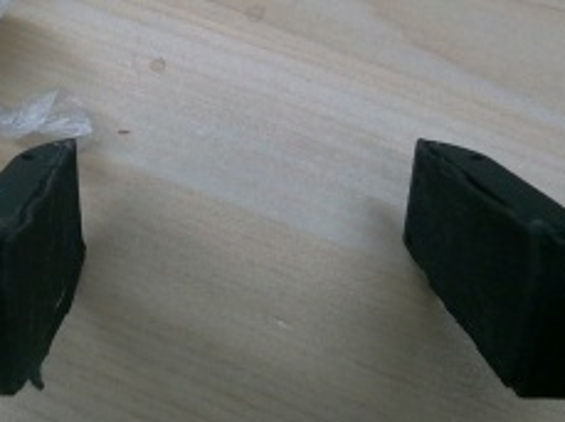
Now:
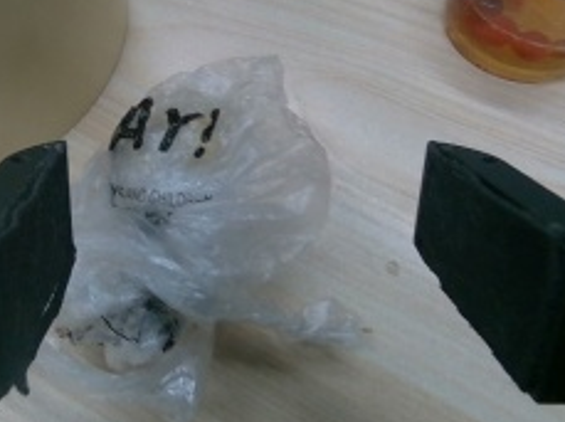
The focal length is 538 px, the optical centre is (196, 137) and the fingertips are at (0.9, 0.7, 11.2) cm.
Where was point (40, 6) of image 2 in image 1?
out of view
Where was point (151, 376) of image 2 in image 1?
out of view
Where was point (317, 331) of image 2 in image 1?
[40, 126]
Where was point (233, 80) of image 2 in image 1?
out of view
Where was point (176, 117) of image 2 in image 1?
out of view
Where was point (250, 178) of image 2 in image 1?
out of view
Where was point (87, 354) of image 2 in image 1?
out of view
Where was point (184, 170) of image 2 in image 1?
out of view
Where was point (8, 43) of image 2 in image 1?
out of view
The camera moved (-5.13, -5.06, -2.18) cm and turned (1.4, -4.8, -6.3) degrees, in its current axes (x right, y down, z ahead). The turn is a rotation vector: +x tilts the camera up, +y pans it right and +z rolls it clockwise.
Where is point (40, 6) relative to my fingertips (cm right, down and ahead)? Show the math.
Match in image 1: out of view, so can't triangulate
Depth ≈ 13.5 cm
Right of the camera = (x − centre x) × depth ÷ focal length = (40 − 196) × 13.5 ÷ 538 = -3.9 cm
Down from the camera = (y − centre y) × depth ÷ focal length = (6 − 137) × 13.5 ÷ 538 = -3.3 cm
Offset = (right, down, depth) − fingertips = (-3.9, -3.3, 13.5) − (0.9, 0.7, 11.2) = (-4.8, -4.0, 2.3) cm
Would closing now pinch that exact spot? no
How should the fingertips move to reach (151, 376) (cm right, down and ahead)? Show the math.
Match in image 1: out of view, so can't triangulate
Depth ≈ 11.8 cm
Right of the camera = (x − centre x) × depth ÷ focal length = (151 − 196) × 11.8 ÷ 538 = -1.0 cm
Down from the camera = (y − centre y) × depth ÷ focal length = (376 − 137) × 11.8 ÷ 538 = 5.2 cm
Offset = (right, down, depth) − fingertips = (-1.0, 5.2, 11.8) − (0.9, 0.7, 11.2) = (-1.9, 4.5, 0.6) cm
Would closing now pinch that exact spot? no
